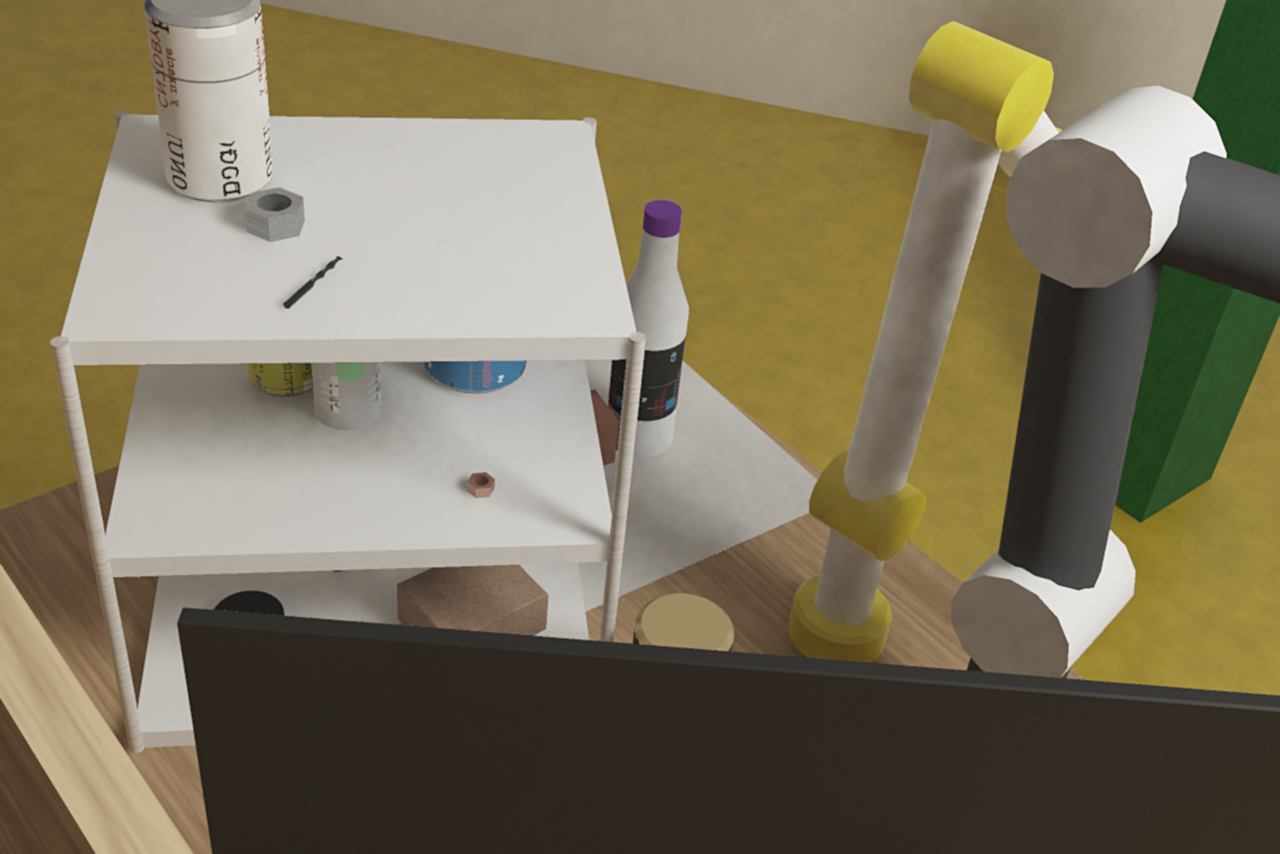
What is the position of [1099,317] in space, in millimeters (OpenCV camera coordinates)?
(249, -59, 826)

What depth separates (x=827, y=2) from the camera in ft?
10.883

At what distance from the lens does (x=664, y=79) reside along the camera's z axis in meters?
3.527

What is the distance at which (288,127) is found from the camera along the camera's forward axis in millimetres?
1030

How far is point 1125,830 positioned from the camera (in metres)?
0.597

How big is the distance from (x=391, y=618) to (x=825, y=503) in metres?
0.332

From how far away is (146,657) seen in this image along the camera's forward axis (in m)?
1.082

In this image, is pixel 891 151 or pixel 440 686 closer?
pixel 440 686

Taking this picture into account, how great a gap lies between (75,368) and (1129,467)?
5.667ft

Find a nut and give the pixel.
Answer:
(274,214)

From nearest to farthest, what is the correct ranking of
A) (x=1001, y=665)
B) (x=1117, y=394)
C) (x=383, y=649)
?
(x=383, y=649)
(x=1117, y=394)
(x=1001, y=665)

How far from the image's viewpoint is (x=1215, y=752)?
0.567 meters

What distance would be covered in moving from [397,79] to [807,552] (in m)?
2.456

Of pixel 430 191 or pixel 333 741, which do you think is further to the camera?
pixel 430 191

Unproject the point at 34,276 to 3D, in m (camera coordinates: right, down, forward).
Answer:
(-1.083, -0.269, 2.723)

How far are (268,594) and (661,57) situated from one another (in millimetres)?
2585

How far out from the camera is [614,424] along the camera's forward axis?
4.225 feet

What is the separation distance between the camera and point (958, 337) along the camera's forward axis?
2819mm
